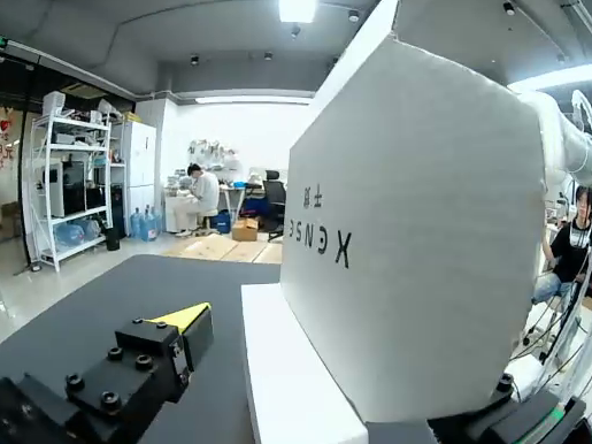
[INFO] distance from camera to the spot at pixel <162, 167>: 415.3 centimeters
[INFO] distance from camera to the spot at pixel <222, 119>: 465.0 centimeters
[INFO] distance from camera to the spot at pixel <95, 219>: 263.8 centimeters
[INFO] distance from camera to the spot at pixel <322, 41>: 321.9 centimeters
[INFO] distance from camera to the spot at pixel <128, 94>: 357.5 centimeters
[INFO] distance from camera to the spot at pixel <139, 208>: 356.0 centimeters
